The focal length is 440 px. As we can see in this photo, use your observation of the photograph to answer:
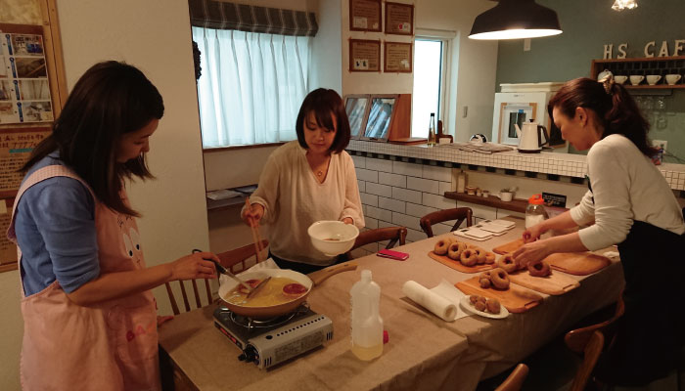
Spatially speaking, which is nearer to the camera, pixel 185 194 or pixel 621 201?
pixel 621 201

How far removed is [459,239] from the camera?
2.23 metres

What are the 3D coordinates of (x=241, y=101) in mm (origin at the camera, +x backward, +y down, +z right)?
(-3662, -781, -838)

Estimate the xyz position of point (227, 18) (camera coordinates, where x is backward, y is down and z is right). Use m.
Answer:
(-3.37, -1.35, -0.87)

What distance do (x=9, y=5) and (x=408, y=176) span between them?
7.92 ft

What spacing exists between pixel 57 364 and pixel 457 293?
4.11 feet

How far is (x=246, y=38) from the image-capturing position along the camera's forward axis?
3611 millimetres

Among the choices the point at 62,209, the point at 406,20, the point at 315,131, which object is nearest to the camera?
the point at 62,209

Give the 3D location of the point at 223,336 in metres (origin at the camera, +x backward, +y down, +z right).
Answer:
(-1.36, 0.43, -0.37)

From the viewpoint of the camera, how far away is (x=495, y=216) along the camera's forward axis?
2713 millimetres

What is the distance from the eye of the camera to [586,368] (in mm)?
1358

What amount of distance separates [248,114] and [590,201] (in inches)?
107

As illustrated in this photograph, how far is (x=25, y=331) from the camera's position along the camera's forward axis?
1.16 meters

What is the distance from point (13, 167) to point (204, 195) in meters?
0.88

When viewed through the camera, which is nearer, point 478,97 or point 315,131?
point 315,131

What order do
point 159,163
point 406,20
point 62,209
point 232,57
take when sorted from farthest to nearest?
point 406,20
point 232,57
point 159,163
point 62,209

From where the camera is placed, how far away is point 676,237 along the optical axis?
1487mm

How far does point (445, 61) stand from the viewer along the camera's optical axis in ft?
17.4

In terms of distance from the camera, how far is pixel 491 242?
2.20 metres

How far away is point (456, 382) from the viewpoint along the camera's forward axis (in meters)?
1.36

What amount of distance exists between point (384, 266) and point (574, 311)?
0.77m

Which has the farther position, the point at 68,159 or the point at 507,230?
the point at 507,230

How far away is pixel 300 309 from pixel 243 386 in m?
0.32
